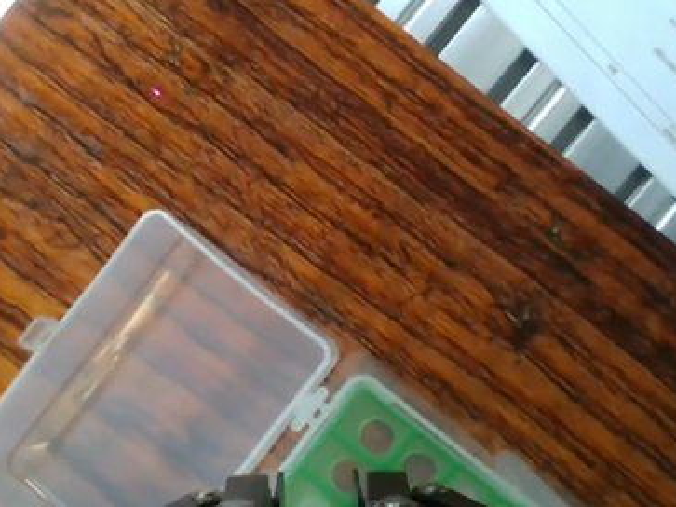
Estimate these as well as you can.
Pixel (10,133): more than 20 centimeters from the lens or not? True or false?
True
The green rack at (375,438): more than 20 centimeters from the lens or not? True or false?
True
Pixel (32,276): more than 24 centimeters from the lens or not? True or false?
True
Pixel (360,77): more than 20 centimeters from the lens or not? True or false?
True
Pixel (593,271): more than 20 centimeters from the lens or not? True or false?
True
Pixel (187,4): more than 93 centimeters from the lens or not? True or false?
False
